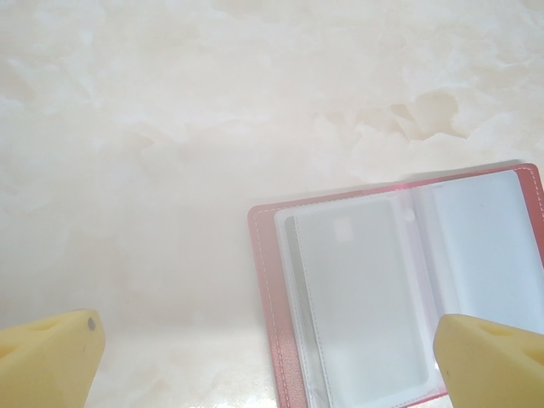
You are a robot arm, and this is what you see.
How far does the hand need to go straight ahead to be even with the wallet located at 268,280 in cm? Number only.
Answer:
5.1
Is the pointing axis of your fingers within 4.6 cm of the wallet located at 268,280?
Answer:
Yes.
